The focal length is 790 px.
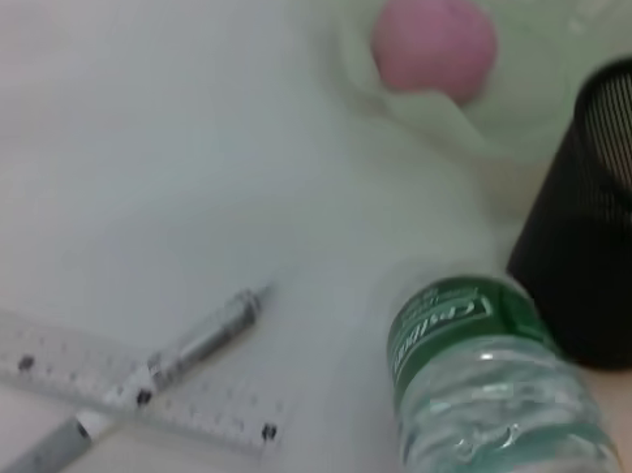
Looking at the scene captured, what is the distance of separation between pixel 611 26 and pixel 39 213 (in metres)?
0.319

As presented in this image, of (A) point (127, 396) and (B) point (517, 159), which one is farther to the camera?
(B) point (517, 159)

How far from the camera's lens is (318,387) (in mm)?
321

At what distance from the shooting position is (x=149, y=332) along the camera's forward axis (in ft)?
1.084

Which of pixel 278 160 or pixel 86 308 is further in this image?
pixel 278 160

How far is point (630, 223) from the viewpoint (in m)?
0.263

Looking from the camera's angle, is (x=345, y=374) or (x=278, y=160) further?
(x=278, y=160)

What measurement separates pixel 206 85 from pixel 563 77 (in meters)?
0.196

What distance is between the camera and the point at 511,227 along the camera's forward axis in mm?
376

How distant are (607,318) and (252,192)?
0.171 metres

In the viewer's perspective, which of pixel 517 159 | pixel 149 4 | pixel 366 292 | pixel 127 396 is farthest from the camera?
pixel 149 4

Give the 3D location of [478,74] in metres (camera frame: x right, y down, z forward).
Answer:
(0.083, -0.082, 0.396)

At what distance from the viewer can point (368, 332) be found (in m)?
0.337

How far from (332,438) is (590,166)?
0.462ft

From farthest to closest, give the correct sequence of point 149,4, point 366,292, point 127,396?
1. point 149,4
2. point 366,292
3. point 127,396

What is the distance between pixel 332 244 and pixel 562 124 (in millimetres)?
146

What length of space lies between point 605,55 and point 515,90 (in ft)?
0.193

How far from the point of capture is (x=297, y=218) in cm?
37.1

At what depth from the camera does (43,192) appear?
0.371 meters

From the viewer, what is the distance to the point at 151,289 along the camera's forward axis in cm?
34.3

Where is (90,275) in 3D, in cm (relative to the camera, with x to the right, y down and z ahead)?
(-9.6, 1.7, 34.5)

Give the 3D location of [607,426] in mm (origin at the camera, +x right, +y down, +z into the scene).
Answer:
(118, 77, 318)

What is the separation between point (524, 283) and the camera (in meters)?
0.334
